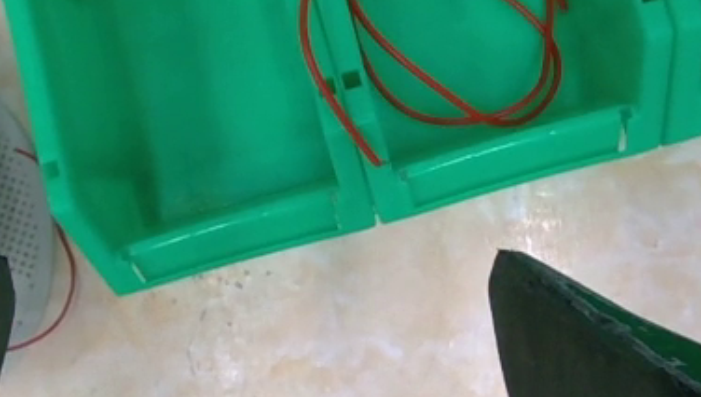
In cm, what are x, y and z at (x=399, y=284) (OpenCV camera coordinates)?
(2.2, 3.9, 38.1)

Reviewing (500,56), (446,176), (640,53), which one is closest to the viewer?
(640,53)

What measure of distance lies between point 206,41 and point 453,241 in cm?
15.1

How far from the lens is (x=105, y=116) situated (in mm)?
356

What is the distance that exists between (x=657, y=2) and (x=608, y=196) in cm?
10.6

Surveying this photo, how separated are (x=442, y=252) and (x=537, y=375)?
252 mm

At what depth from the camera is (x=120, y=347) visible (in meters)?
0.384

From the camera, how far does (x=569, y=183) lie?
1.244 feet

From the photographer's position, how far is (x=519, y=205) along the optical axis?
37.9 centimetres

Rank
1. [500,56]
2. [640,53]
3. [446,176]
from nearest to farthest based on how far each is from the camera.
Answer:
[640,53], [446,176], [500,56]

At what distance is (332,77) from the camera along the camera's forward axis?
302mm

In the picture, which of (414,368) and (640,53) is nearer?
(640,53)

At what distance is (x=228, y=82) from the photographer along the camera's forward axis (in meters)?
0.382

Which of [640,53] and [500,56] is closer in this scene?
[640,53]

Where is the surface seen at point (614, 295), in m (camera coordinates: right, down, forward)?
(0.117, 0.043, 0.378)

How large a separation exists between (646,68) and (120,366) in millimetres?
267

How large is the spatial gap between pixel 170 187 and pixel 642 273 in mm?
220

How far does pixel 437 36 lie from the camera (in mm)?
378

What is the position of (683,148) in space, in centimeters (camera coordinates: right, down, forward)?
(14.9, -2.3, 37.8)

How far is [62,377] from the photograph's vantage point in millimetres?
385

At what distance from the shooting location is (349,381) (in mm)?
381

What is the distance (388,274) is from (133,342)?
0.414 ft

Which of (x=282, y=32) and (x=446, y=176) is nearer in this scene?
(x=446, y=176)
